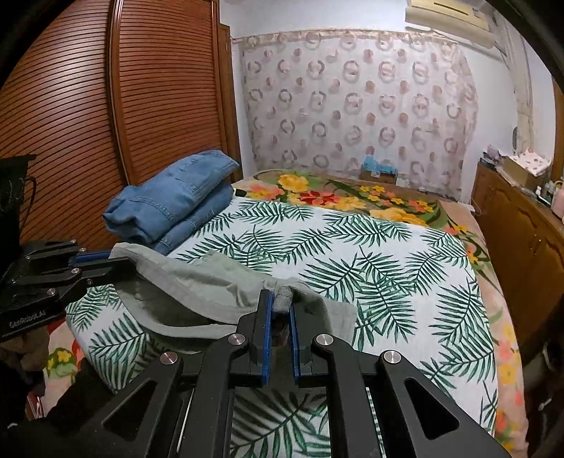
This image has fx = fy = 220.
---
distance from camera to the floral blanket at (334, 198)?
1.16 meters

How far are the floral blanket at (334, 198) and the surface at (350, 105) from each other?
1.11 meters

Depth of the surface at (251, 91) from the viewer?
1.95 meters

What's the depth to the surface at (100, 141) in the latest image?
0.58 meters

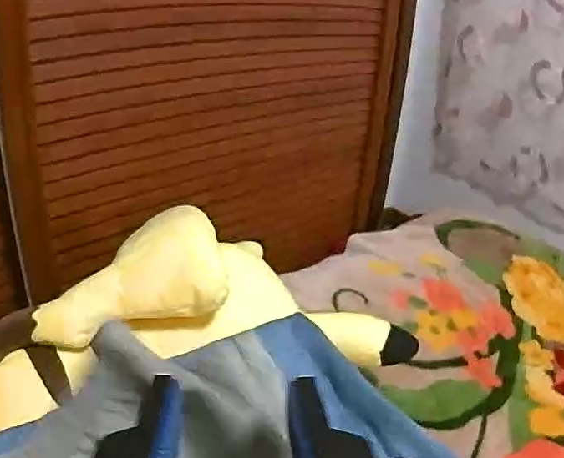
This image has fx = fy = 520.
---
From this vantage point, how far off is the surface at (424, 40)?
1.83 meters

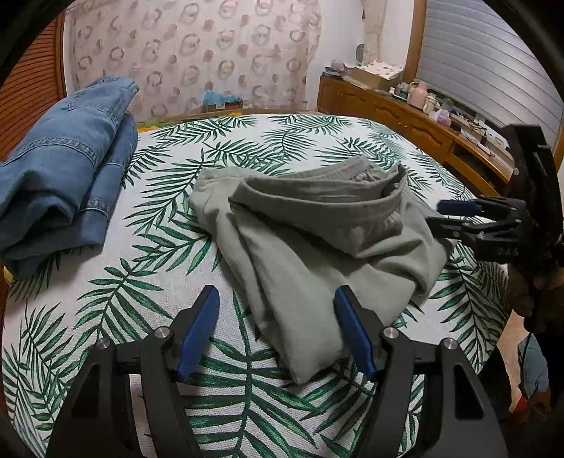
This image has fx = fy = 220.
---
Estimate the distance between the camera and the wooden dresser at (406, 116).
1.10 meters

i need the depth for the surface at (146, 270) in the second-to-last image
0.46 meters

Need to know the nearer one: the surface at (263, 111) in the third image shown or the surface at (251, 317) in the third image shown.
the surface at (251, 317) in the third image shown

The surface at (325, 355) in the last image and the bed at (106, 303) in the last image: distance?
0.13 meters

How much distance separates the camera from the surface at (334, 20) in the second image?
0.86 meters

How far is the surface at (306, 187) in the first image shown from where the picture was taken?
1.27 meters

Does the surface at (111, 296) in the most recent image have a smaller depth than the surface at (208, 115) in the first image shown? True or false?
true

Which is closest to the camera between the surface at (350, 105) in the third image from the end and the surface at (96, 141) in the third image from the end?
the surface at (96, 141) in the third image from the end

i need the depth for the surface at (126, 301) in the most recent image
0.11 meters

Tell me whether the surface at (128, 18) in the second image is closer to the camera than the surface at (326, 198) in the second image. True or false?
true

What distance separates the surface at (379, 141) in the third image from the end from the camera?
1.74 meters

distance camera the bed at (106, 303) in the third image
0.10 meters

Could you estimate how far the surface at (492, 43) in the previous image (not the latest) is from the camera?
1.67 meters

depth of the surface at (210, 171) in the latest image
0.17 meters

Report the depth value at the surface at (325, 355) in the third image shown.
0.09 meters

